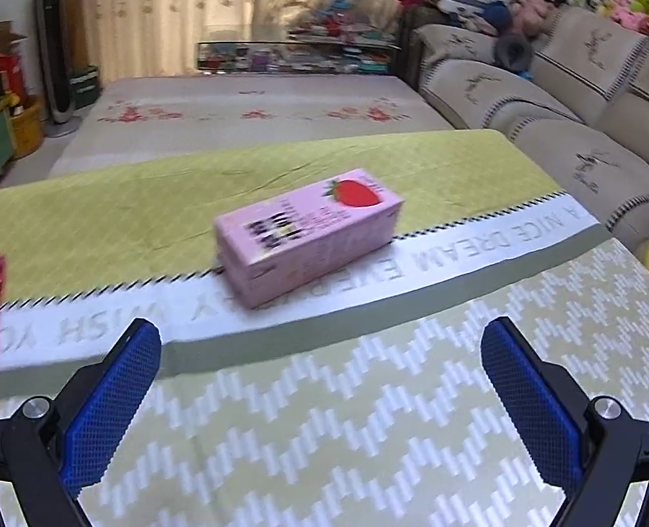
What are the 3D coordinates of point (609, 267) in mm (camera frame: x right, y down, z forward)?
(263, 12, 298)

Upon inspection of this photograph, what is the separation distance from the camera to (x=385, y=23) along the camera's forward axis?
2.36 metres

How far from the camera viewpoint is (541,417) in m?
0.08

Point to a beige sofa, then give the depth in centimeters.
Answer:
(610, 114), 136.4 centimeters

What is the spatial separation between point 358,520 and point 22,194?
32.1cm

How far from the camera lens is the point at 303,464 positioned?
6.78 inches

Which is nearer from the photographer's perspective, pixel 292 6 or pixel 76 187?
pixel 76 187

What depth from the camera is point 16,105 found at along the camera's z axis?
1.45m

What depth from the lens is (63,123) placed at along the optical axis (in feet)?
5.83

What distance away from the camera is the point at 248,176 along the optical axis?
304 mm

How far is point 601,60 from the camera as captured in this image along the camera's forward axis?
1.38 metres

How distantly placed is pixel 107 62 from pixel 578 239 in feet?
9.16

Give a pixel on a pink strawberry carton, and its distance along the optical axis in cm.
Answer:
[307, 236], 23.3 cm

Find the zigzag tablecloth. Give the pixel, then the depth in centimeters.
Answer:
(320,468), 17.1 centimeters

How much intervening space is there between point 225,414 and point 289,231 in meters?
0.11

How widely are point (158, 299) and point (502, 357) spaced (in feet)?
0.65

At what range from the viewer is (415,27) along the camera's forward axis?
6.606 feet

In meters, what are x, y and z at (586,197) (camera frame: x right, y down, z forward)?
(0.816, -0.180, 1.026)

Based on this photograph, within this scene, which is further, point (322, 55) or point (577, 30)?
point (322, 55)

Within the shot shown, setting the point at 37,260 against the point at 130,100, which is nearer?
the point at 37,260
